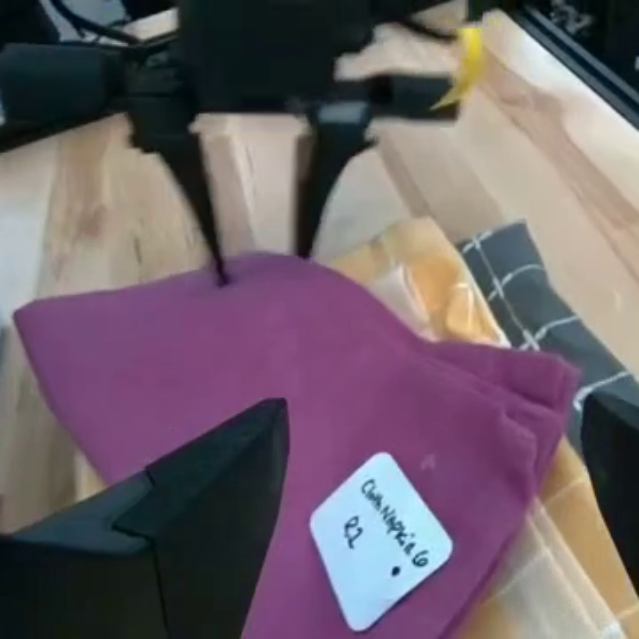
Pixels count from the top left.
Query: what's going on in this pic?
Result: Black gripper fingers are at a labelled purple cloth napkin lying on top of yellow and grey checked cloths on a wooden table.
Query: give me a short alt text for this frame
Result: Robot grippers over folded cloth napkins
Query: Would a 29 mm slot accommodate the white label at column 382, row 531 widthwise? (Y/N)
Result: N.
